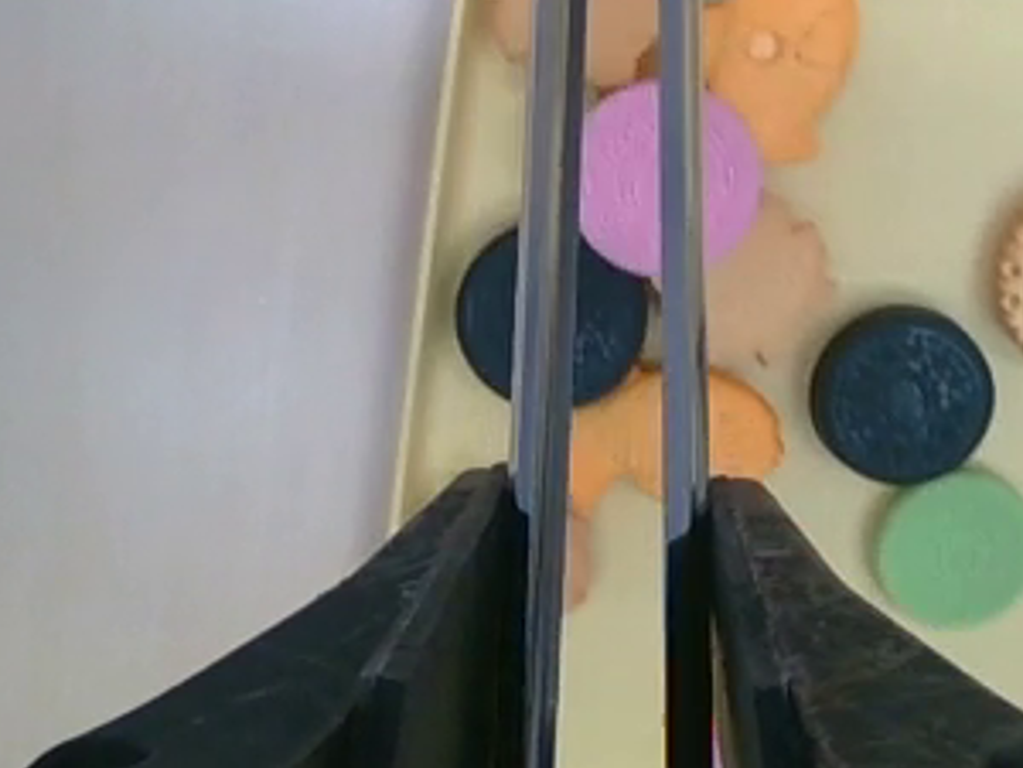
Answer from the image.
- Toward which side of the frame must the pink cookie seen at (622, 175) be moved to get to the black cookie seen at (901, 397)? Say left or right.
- right
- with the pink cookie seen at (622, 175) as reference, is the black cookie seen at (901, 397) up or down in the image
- down
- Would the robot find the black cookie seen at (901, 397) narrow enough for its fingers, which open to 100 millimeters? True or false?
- true
